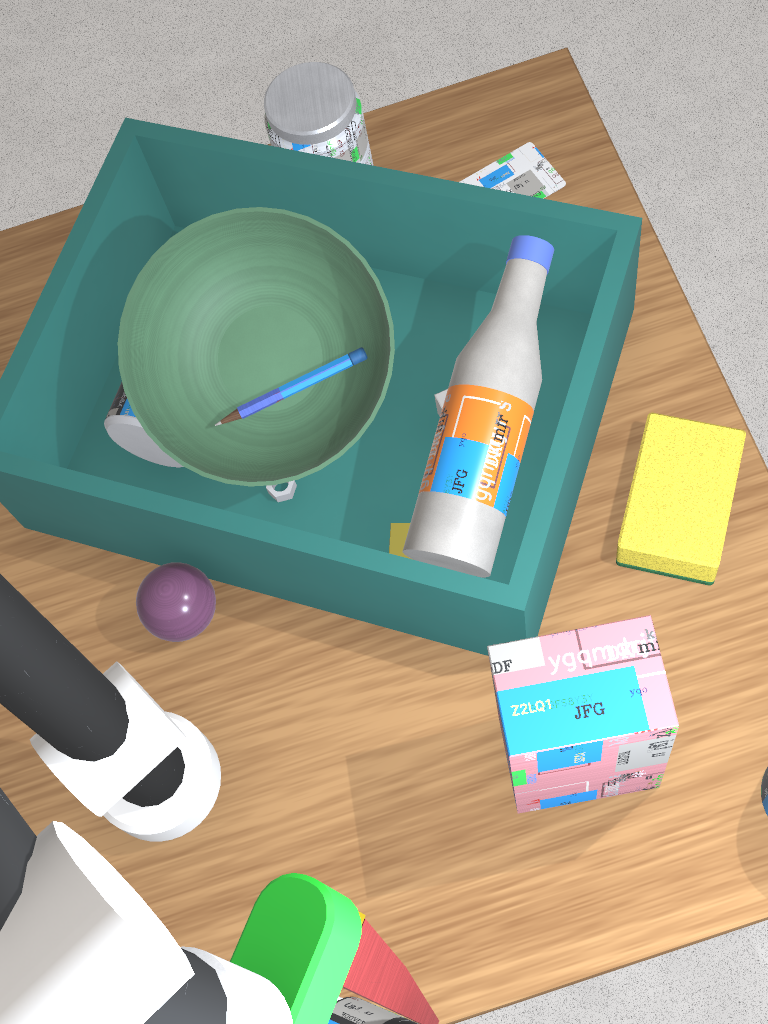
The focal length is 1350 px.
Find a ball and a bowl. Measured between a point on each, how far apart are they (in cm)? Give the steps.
Ball: at (175, 602), depth ~ 93.9 cm
Bowl: at (251, 340), depth ~ 99.5 cm
Gap in the image plane ~ 19.5 cm
Depth gap = 99.5 - 93.9 = 5.6 cm
Straight-line distance = sqrt(gap in the image plane**2 + depth gap**2) = sqrt(19.5**2 + 5.6**2) = 20.3 cm
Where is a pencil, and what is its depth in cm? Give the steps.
Location: (296, 386)
Edge pixels: (215, 425), (364, 352)
Size in pixels = sqrt((364 - 215)**2 + (425 - 352)**2) = 166 px
Physical size ~ 11.9 cm
Distance from the camera = focal length * physical size / size in pixels = 1350 * 11.9 / 166 = 96.8 cm
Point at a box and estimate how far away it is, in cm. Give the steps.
Location: (584, 713)
Edge pixels: (501, 730), (671, 698)
Size in pixels = sqrt((671 - 501)**2 + (730 - 698)**2) = 173 px
Physical size ~ 9.7 cm
Distance from the camera = focal length * physical size / size in pixels = 1350 * 9.7 / 173 = 75.7 cm
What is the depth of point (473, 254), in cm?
102.5
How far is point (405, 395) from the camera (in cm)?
104.0
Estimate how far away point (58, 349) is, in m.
0.99
